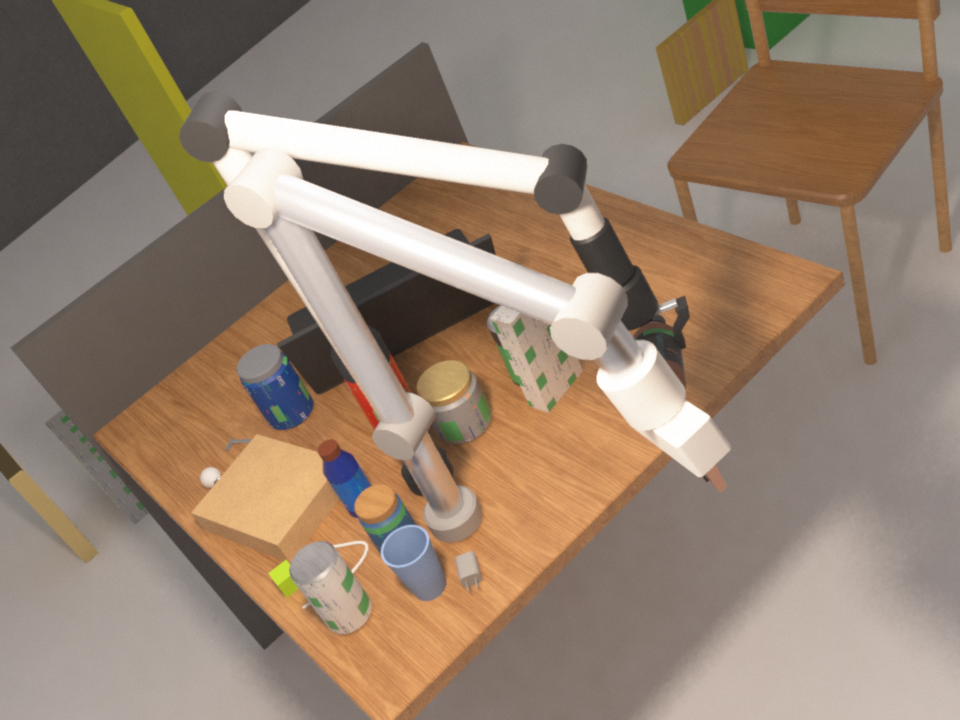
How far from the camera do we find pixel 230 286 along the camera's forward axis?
2.06 m

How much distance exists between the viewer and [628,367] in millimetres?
1131

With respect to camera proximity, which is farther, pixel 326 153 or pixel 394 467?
pixel 394 467

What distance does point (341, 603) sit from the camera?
144.3 centimetres

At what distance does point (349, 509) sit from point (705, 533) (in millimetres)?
914

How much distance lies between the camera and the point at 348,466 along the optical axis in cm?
157.3

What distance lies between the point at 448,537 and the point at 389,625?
0.14 metres

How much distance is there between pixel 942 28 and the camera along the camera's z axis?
3229 millimetres

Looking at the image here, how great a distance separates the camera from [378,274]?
2.03m

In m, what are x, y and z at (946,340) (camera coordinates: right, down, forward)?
(0.991, -0.041, 2.410)

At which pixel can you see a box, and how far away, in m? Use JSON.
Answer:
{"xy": [535, 358], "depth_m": 1.597}

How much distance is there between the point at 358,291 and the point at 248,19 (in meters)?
3.14

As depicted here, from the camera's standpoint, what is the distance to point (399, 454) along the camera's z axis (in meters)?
1.43

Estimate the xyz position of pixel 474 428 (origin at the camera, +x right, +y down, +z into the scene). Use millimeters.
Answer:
(-8, 99, 1648)

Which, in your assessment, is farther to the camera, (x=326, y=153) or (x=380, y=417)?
(x=380, y=417)

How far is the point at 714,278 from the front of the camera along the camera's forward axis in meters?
1.74

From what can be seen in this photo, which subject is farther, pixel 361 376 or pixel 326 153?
pixel 361 376

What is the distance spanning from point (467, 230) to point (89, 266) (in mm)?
2283
